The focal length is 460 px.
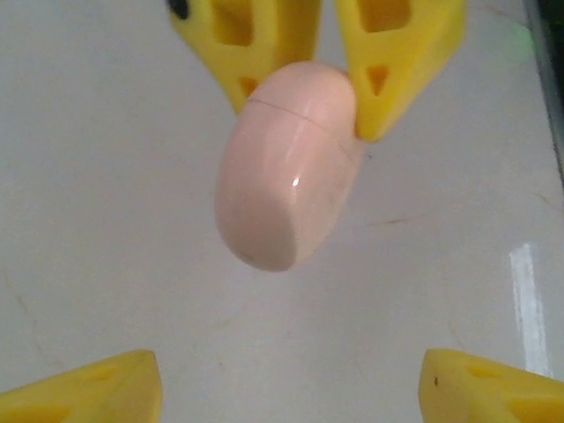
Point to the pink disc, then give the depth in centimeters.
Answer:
[285, 166], 8.4 centimeters

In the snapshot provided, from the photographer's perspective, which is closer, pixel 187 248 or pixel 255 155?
pixel 255 155

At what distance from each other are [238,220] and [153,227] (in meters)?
0.281

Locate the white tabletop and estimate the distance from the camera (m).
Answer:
(52, 160), 0.401 m

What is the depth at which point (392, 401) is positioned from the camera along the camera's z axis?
278 mm

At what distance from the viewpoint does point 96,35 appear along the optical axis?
47.3 centimetres

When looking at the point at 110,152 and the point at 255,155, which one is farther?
the point at 110,152

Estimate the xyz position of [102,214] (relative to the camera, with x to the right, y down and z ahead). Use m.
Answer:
(-0.146, 0.003, 0.368)

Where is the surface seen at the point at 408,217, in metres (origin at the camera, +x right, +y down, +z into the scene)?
(0.093, 0.004, 0.333)

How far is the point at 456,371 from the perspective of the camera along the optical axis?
7.8 centimetres

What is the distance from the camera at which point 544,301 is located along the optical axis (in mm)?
293

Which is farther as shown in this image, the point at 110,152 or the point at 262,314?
the point at 110,152

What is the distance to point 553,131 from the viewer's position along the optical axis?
0.352m

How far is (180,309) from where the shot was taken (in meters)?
0.322

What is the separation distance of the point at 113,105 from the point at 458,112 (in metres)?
0.308

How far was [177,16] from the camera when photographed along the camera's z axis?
0.103m

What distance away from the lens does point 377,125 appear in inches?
3.83

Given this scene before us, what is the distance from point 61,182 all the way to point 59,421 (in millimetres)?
360

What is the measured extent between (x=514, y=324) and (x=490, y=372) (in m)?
0.245
